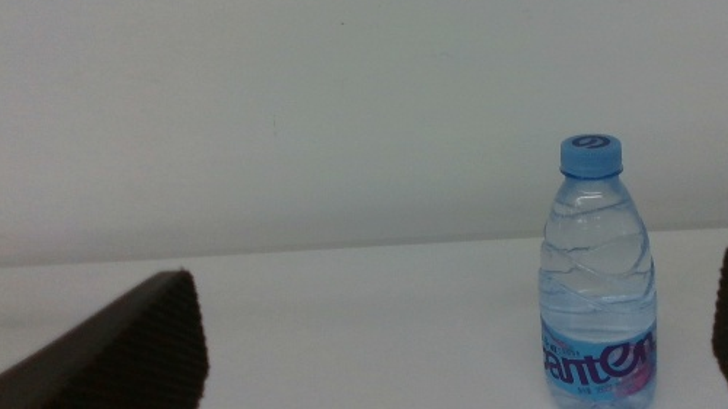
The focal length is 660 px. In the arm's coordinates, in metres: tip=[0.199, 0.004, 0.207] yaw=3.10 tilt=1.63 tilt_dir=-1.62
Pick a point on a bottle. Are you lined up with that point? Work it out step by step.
Bottle: at (597, 262)
Going straight down, the gripper lands: below the image
Gap right in the image ≈ 0.069 m
Gap up in the image ≈ 0.207 m
Image right, in the arm's axes = (cos(yaw), sin(yaw)) = (cos(3.10), sin(3.10)) = (-0.999, 0.042)
Image up, in the arm's axes = (-sin(yaw), cos(yaw)) = (-0.042, -0.999)
Move = gap right · image right + gap up · image up = 0.069 · (-0.999, 0.042) + 0.207 · (-0.042, -0.999) = (-0.078, -0.204) m
New position = tip + move = (0.199, 0.004) + (-0.078, -0.204) = (0.121, -0.200) m
Distance to move = √((-0.078)² + (-0.204)²) = 0.218 m
Lined up (within 0.02 m)? 0.218 ≥ 0.02, so no
